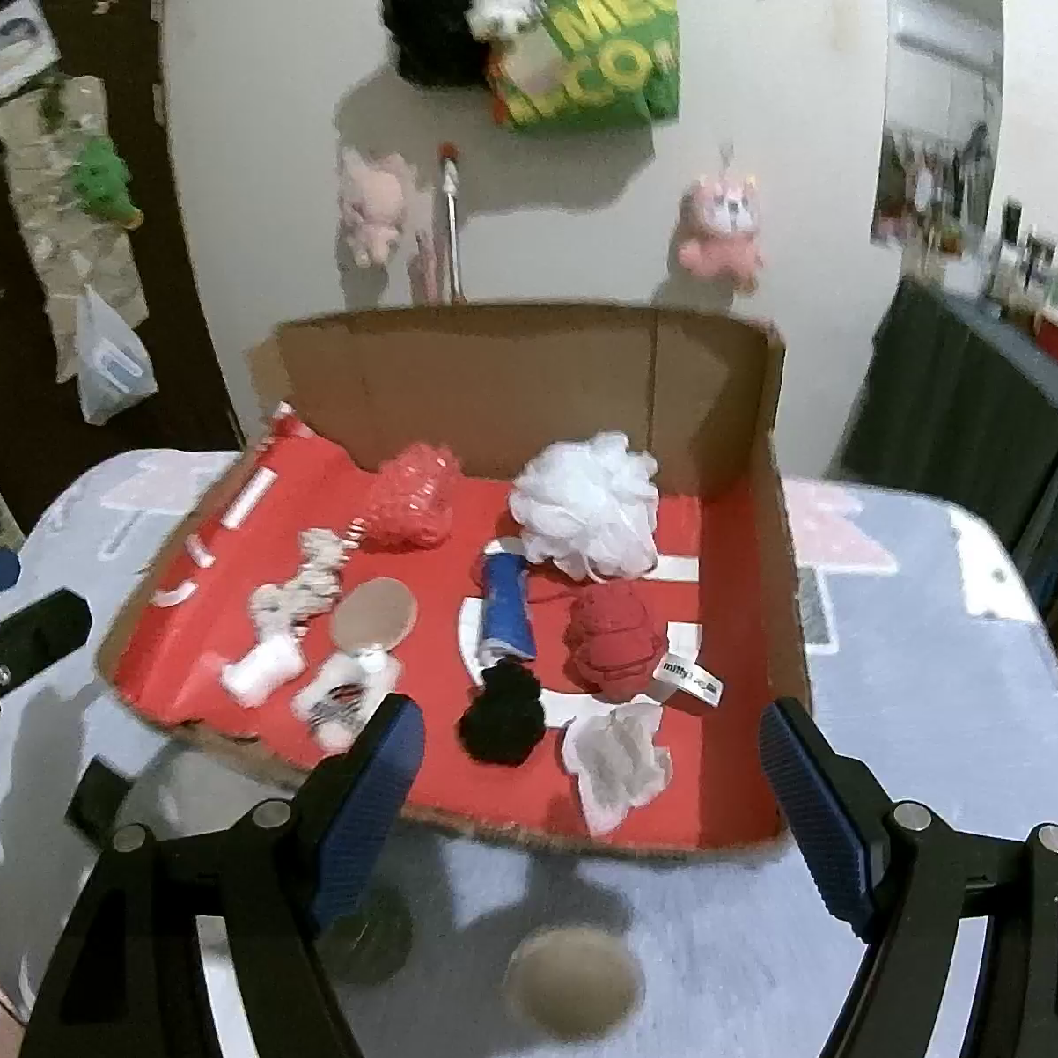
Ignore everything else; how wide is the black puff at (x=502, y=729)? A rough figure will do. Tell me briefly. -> Maybe 36 mm.
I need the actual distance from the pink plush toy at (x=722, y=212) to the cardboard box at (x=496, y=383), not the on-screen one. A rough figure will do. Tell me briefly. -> ~820 mm
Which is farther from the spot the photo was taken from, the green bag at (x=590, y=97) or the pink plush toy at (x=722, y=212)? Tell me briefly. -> That's the pink plush toy.
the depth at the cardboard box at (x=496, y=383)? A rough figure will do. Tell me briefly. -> Roughly 350 mm from the viewpoint.
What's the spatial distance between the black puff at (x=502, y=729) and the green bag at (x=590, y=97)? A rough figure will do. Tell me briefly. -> About 967 mm.
